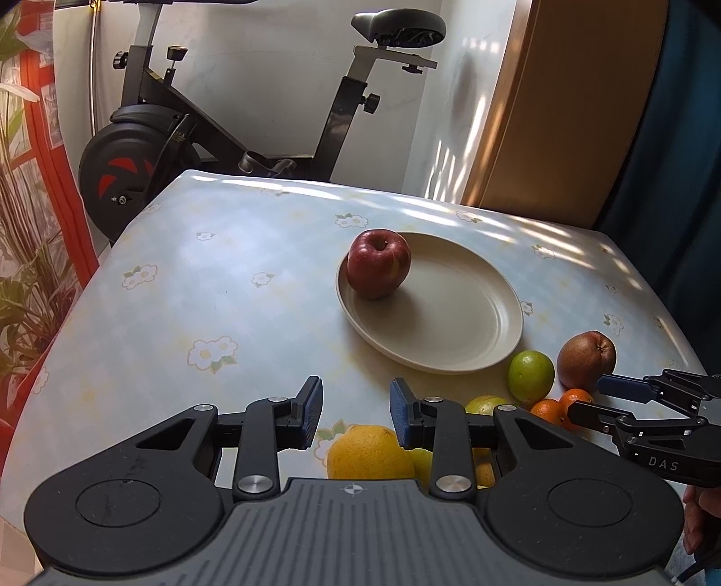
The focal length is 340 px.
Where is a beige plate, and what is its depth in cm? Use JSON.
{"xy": [468, 334], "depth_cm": 32.5}
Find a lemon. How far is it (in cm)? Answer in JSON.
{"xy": [367, 453], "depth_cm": 18.2}
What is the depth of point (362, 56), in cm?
63.5
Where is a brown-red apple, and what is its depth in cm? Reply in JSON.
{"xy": [585, 359], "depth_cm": 26.4}
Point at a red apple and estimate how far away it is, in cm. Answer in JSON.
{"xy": [379, 263], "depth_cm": 30.4}
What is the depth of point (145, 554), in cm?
3.5
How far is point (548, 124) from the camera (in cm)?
46.2
